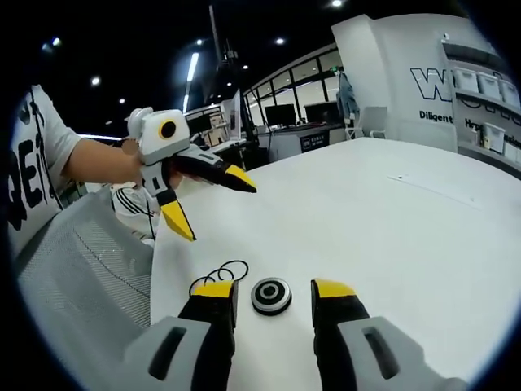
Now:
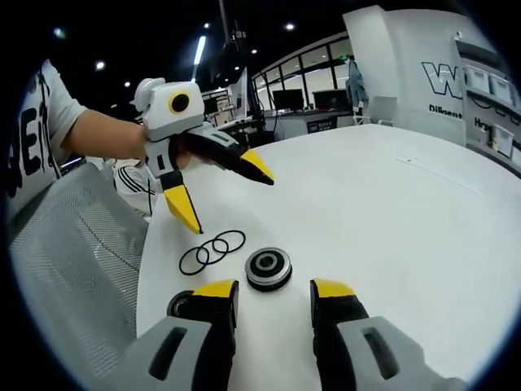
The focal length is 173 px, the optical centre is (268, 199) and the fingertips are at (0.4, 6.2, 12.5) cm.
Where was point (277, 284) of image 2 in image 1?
[279, 310]
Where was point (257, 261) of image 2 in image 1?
[261, 290]
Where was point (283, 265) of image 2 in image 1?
[284, 294]
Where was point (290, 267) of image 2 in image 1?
[290, 294]
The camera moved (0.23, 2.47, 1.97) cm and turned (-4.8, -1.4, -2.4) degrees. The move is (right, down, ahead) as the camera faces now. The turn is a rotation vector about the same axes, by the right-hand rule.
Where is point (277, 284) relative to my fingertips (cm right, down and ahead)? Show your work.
Match in image 1: (279, 310)
Lens distortion: too large to triangulate
Depth: about 13.7 cm
Right of the camera: about 0.8 cm
Down from the camera: about 7.3 cm
Offset = (right, down, depth) - fingertips = (0.8, 7.3, 13.7) - (0.4, 6.2, 12.5) = (0.4, 1.1, 1.2) cm
Between the fingers? maybe
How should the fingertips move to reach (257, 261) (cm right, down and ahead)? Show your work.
Match in image 1: (261, 290)
Lens distortion: too large to triangulate
Depth: about 15.2 cm
Right of the camera: about -1.0 cm
Down from the camera: about 5.6 cm
Offset = (right, down, depth) - fingertips = (-1.0, 5.6, 15.2) - (0.4, 6.2, 12.5) = (-1.4, -0.6, 2.7) cm
Between the fingers? no
